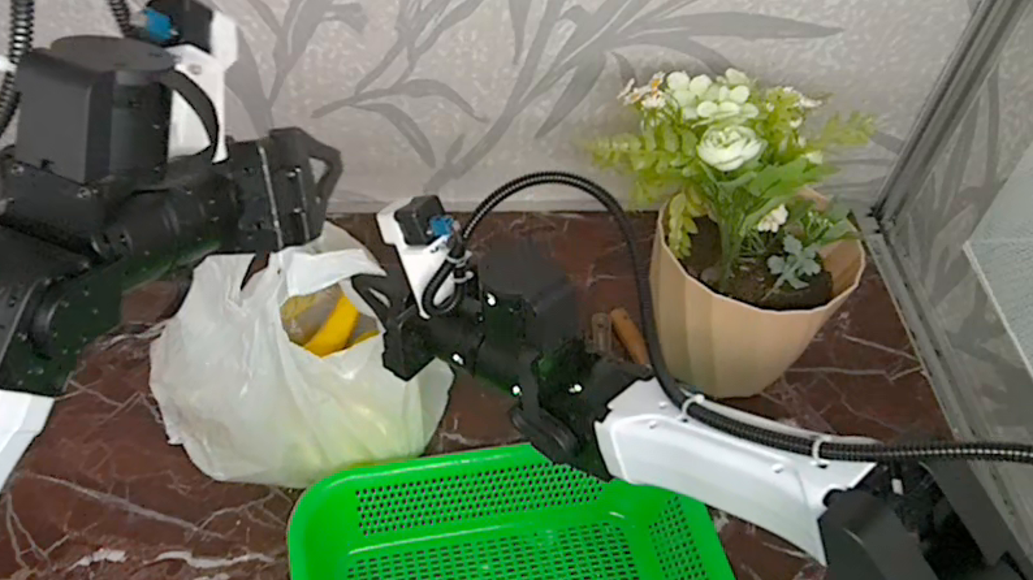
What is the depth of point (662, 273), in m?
0.962
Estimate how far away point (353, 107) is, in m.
1.154
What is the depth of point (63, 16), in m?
1.055
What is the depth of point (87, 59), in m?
0.433
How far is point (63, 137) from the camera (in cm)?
42.1
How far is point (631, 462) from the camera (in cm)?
64.3
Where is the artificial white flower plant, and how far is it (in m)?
(731, 161), 0.857 m
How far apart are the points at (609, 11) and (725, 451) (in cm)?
63.3
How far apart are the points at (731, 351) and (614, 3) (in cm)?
40.0
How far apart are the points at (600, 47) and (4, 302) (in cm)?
85.8
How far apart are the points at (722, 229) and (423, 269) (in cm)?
36.6
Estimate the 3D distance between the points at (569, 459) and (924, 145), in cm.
76.6
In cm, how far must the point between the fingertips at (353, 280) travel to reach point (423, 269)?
11.2
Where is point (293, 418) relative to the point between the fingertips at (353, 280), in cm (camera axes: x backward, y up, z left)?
-2.9, -12.6, 5.6
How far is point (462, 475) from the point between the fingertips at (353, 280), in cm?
21.2
